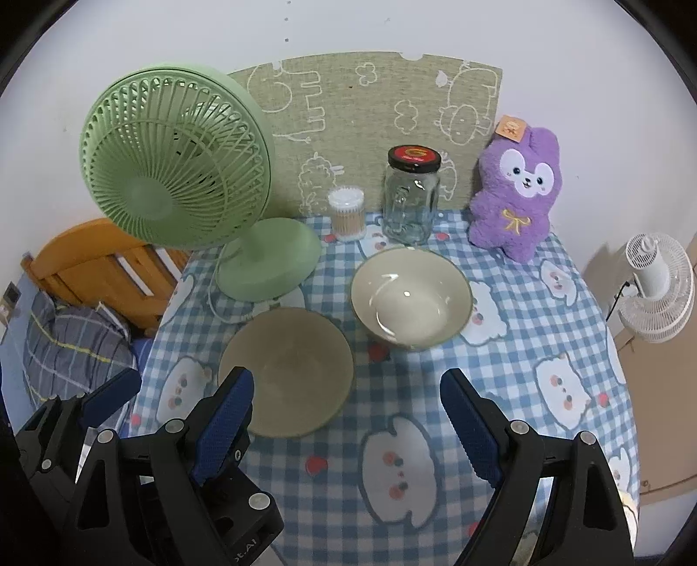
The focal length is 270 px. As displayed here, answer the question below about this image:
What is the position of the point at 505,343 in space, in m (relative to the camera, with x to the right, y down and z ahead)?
(0.197, 0.054, 0.287)

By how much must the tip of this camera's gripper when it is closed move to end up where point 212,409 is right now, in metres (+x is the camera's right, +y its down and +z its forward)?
(-0.048, 0.002, -0.050)

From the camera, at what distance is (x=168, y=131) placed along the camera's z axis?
0.427 feet

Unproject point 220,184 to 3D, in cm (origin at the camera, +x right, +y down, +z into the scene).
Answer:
(-9.9, -9.1, 18.2)

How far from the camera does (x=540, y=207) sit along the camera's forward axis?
300 millimetres

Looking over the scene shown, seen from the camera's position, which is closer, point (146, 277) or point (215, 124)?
point (215, 124)

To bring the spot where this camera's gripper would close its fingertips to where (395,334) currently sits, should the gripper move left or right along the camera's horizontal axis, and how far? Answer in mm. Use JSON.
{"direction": "right", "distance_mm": 51}

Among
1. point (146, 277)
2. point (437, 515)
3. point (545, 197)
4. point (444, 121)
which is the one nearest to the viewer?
point (437, 515)

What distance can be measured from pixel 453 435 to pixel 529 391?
0.358ft

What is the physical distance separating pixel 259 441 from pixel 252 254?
0.839 feet

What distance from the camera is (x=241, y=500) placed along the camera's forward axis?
2.37 inches

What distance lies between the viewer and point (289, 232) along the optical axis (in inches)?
16.15

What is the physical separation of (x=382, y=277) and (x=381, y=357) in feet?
0.29

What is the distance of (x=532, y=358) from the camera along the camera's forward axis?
0.885 feet

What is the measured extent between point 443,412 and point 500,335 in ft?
0.41

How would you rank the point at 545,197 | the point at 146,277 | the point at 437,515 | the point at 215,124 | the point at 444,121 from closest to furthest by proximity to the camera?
the point at 215,124, the point at 437,515, the point at 545,197, the point at 444,121, the point at 146,277

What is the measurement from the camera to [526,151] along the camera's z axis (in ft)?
0.91

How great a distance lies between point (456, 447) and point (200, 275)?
440 mm

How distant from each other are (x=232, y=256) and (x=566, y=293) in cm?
52.7

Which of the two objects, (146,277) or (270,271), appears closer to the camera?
(270,271)

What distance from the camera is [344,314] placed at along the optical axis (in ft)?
1.10

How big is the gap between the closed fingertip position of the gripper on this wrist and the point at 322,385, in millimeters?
121

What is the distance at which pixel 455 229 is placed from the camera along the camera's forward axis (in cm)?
41.7

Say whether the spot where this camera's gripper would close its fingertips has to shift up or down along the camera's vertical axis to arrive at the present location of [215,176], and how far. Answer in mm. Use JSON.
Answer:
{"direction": "up", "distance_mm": 131}

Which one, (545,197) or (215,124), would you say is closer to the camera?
(215,124)

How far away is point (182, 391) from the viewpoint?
280 mm

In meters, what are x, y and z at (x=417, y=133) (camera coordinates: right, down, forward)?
(0.108, -0.250, 0.337)
